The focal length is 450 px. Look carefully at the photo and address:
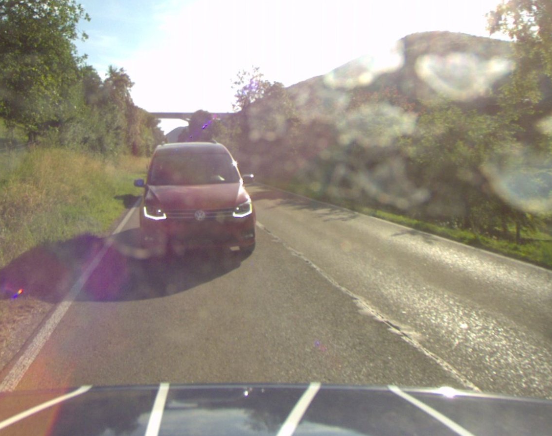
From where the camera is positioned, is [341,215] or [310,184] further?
[310,184]

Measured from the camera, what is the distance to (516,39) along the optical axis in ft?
54.2

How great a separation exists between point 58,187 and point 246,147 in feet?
123

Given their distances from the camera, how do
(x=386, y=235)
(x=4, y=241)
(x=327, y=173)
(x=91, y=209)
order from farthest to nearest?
(x=327, y=173) > (x=91, y=209) > (x=386, y=235) > (x=4, y=241)

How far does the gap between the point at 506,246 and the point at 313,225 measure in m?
6.65

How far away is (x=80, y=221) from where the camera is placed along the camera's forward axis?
31.1ft

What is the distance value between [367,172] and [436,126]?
244 inches

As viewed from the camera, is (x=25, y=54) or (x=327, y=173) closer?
(x=25, y=54)

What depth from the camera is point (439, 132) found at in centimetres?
1648

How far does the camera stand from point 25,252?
621cm

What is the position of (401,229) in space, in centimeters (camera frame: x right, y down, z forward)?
(252, 19, 1069)

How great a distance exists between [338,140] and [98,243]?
46.2 feet

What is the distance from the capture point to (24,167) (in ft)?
51.2

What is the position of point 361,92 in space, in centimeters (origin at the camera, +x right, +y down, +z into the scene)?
(367, -579, 2134)

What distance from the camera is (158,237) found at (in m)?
6.05

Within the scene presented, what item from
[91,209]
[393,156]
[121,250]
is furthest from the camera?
[393,156]

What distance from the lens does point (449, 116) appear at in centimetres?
1728

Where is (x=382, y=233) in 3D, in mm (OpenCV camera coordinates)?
(2007, 259, 10048)

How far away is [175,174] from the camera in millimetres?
7872

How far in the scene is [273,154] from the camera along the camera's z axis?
37.6 m

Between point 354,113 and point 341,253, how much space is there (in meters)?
13.2

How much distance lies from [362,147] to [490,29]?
592cm

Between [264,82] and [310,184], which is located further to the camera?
[264,82]
